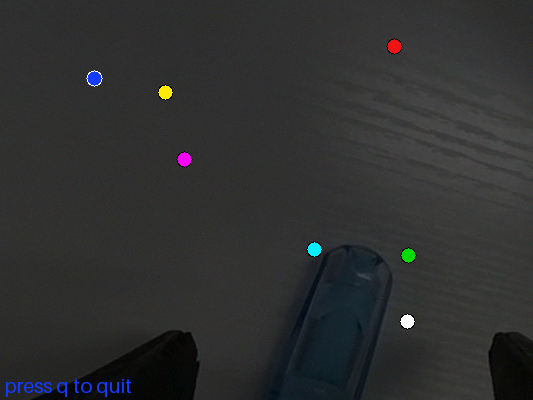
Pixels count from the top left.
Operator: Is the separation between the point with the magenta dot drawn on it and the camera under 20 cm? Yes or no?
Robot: Yes
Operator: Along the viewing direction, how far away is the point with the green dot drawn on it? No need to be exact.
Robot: Approximately 17 cm
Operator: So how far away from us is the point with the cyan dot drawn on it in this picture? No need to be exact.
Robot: Approximately 17 cm
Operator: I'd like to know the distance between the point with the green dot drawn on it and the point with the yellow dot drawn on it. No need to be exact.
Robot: Approximately 8 cm
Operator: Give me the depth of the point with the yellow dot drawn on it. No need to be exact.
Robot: Approximately 17 cm
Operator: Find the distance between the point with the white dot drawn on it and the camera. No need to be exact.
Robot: Approximately 17 cm
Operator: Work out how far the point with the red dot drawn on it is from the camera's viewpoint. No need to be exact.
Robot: Approximately 17 cm
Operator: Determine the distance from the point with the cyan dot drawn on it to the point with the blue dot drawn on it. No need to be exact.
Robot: Approximately 7 cm
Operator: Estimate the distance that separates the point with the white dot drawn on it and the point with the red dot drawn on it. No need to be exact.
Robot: Approximately 8 cm
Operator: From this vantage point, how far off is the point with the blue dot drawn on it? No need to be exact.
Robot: Approximately 17 cm
